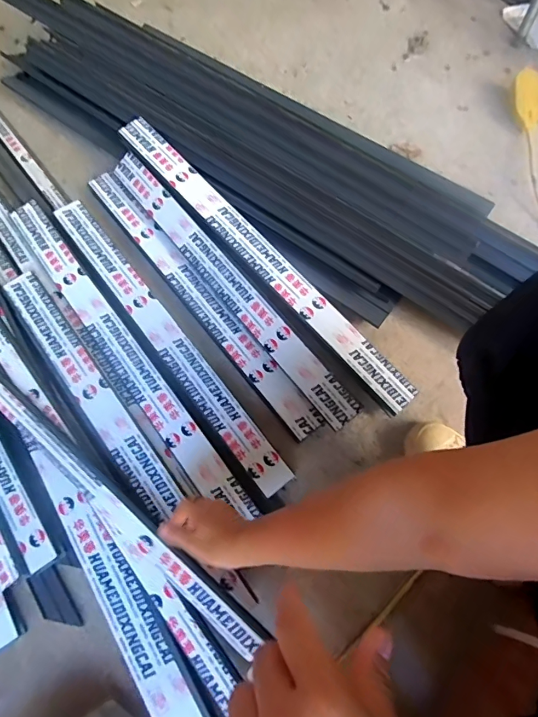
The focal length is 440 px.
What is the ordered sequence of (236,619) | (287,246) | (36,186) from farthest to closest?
(36,186)
(287,246)
(236,619)

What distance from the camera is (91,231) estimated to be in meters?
0.812

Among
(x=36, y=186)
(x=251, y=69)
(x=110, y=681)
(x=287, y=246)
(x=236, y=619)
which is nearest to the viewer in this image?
(x=236, y=619)

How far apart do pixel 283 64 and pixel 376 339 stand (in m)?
0.723

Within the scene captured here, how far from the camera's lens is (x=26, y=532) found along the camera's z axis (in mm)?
627

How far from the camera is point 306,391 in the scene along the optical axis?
69.1 centimetres

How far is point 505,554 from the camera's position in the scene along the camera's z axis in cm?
27.0

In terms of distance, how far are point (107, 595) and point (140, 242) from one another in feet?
1.911

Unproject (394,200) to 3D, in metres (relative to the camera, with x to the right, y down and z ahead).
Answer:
(0.211, -0.267, 0.736)

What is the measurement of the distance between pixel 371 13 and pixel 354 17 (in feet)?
0.153

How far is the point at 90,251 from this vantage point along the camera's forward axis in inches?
31.31

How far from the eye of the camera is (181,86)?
83.3 cm

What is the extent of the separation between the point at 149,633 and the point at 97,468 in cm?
22.9

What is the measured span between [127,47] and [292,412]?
0.795m

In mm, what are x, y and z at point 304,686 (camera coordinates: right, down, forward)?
(16, 147, 195)

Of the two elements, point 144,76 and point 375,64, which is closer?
point 144,76

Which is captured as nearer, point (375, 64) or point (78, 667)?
point (78, 667)

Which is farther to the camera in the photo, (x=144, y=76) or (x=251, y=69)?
(x=251, y=69)

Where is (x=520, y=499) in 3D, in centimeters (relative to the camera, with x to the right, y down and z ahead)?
(15.2, 8.6, 26.4)

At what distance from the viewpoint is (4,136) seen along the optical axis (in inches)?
36.63

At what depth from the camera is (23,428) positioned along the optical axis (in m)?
0.652

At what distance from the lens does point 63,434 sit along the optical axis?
0.639 m

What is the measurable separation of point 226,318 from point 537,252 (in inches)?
20.57
